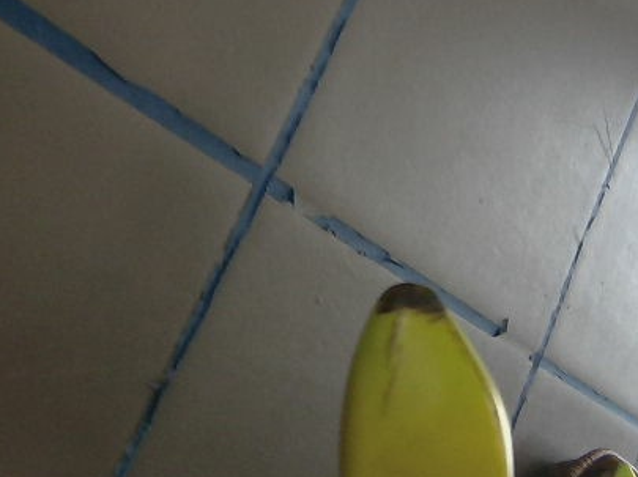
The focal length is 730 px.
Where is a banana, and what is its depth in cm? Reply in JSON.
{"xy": [426, 443], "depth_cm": 14.2}
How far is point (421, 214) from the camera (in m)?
0.488
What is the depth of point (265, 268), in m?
0.391
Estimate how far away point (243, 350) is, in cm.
39.1
